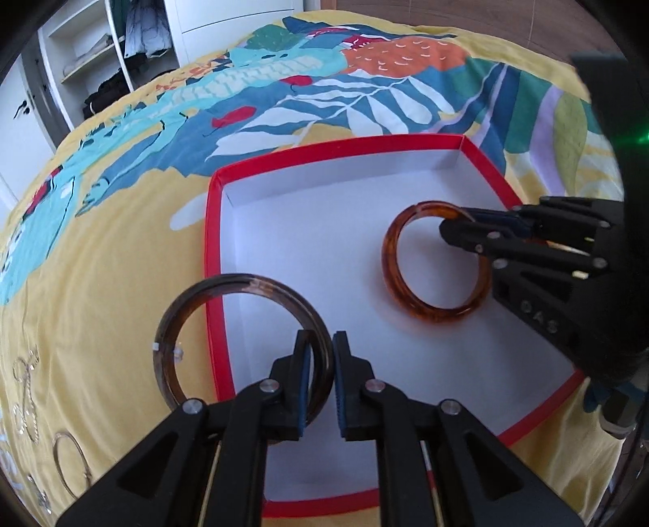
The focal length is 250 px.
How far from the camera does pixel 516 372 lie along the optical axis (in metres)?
0.107

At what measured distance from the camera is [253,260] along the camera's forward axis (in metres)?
0.151

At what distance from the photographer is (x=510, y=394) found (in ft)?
0.335

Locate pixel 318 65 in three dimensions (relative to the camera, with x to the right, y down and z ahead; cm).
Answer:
(-0.6, -41.9, 37.1)

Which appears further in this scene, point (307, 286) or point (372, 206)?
point (372, 206)

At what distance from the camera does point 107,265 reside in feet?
0.516

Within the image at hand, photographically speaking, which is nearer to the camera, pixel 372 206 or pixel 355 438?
pixel 355 438

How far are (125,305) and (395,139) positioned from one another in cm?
22.9

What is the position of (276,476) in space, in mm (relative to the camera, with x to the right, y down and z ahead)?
(-23, 104, 94)

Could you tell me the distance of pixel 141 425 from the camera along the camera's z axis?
0.332ft

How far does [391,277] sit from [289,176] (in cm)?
9.6

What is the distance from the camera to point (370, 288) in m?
0.141

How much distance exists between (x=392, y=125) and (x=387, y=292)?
0.197m

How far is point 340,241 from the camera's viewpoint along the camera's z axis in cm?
15.5

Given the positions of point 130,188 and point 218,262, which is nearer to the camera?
point 218,262

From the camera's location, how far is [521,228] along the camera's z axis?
0.107m

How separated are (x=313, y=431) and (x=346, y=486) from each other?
37mm
